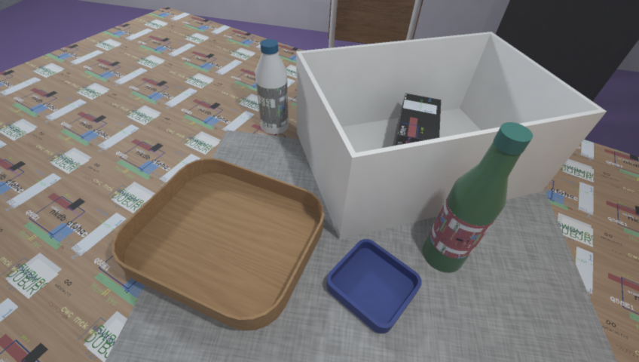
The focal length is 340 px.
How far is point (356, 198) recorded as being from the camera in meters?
0.442

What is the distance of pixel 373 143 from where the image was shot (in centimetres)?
65.6

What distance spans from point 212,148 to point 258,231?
217mm

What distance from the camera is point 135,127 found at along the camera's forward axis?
66.3 centimetres

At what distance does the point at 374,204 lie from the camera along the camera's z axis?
0.464 m

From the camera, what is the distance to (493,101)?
0.654 meters

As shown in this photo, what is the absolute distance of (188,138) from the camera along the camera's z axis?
64.9 centimetres

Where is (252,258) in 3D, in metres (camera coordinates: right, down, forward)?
(-0.096, 0.110, 0.476)

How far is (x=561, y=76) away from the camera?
1.542m

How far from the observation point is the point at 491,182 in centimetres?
35.8

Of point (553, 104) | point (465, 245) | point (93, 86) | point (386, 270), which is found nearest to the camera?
point (465, 245)

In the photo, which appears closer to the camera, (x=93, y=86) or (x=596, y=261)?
(x=596, y=261)

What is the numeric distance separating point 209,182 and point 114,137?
23.5cm

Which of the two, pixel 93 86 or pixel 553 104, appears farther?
pixel 93 86

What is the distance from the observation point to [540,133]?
1.509 ft

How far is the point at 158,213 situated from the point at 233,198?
11.6 centimetres

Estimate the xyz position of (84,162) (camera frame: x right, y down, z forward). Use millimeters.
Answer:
(-416, -33, 593)

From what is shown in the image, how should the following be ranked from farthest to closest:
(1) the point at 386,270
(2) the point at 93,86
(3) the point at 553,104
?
(2) the point at 93,86
(3) the point at 553,104
(1) the point at 386,270

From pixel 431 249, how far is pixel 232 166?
335 mm

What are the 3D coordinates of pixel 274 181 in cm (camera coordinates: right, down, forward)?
(-7.2, 0.1, 53.7)

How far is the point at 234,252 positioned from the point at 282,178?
16.1 cm

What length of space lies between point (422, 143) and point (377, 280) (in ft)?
0.642

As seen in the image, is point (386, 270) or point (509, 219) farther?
point (509, 219)
